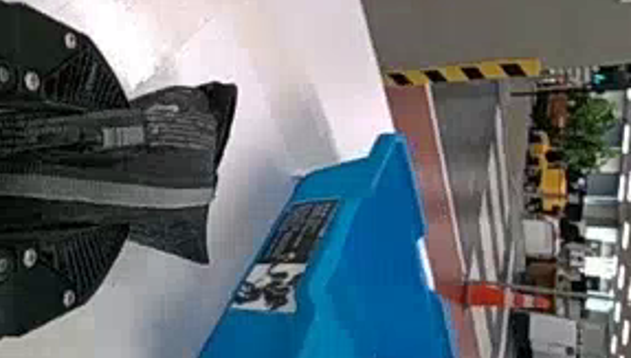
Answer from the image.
Measured point to point, the surface at (x=80, y=69) and the surface at (x=601, y=192) are 10.43 metres apart.
Of the surface at (x=80, y=69) and the surface at (x=629, y=264), the one with the larger depth is the surface at (x=629, y=264).
distance from the surface at (x=629, y=264) to the surface at (x=603, y=218) is roughly 0.96 metres
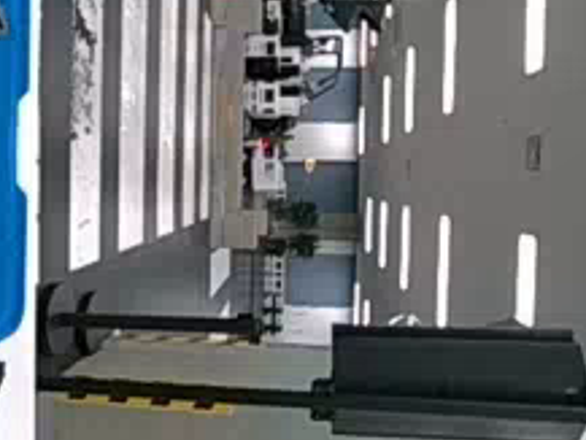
Measured point to point, the surface at (x=384, y=120) and the surface at (x=120, y=430) are 6.65 metres apart.
Of the surface at (x=71, y=327) and the surface at (x=357, y=179), the one with the larger depth is the surface at (x=357, y=179).
distance from the surface at (x=371, y=352) to the surface at (x=571, y=203) is roughly 2.57 metres
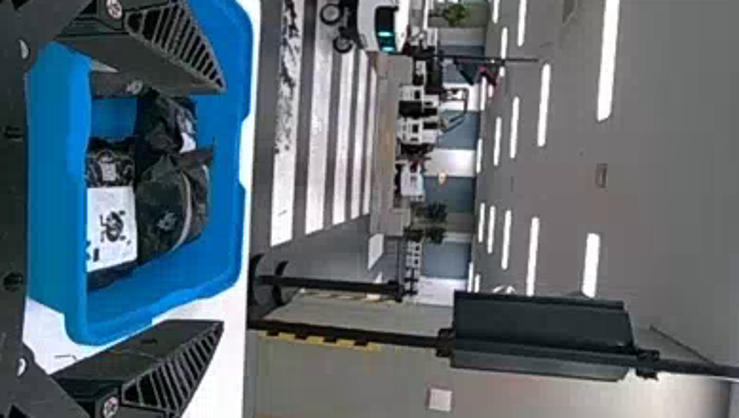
Measured point to point, the surface at (x=568, y=249) and the surface at (x=580, y=37) are 2.59 metres apart.
Of the surface at (x=580, y=37) and the surface at (x=428, y=135), the one with the larger depth is the surface at (x=428, y=135).
distance from the surface at (x=692, y=403) to the surface at (x=80, y=141) is roughly 2.97 metres
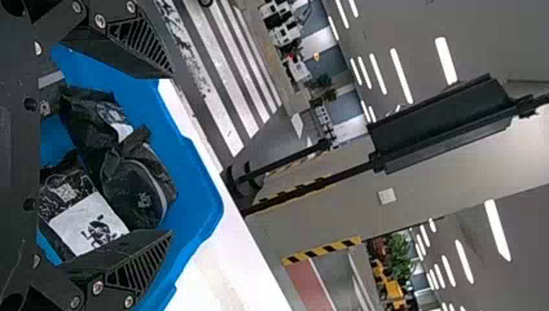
Measured point to point, the surface at (x=334, y=157) and the surface at (x=193, y=201) are 2.57 metres apart.
Of the surface at (x=350, y=103) and the surface at (x=519, y=30), the one with the larger depth is the surface at (x=350, y=103).
distance from the surface at (x=519, y=30) to the surface at (x=350, y=103) is roughly 7.69 metres
